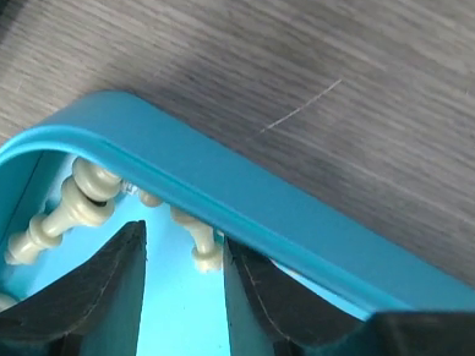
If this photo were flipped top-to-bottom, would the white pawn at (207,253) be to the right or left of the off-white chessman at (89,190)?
right
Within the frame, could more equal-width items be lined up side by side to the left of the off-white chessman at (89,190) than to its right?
no
